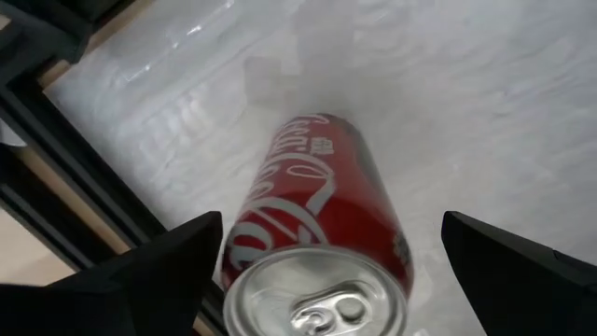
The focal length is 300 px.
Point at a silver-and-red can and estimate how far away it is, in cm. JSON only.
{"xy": [318, 264], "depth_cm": 7.9}
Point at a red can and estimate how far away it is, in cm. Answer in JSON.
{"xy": [318, 202], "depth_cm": 9.1}
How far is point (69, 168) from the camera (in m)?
0.20
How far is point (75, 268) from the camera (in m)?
0.23
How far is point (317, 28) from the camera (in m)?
0.17
